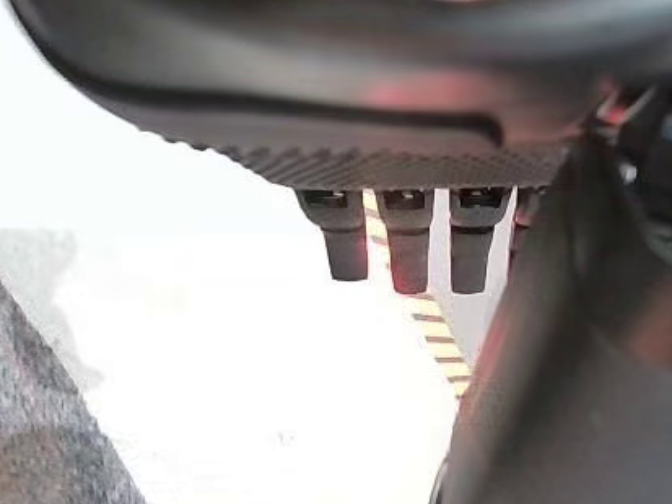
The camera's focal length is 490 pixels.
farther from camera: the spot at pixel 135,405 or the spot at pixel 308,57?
The spot at pixel 135,405.
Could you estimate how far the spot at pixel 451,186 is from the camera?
3.4 inches.
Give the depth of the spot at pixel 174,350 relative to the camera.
24.5 inches.
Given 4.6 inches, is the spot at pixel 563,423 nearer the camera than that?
Yes.
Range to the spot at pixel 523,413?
2.3 inches.
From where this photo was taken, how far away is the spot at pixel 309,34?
2.0 inches.
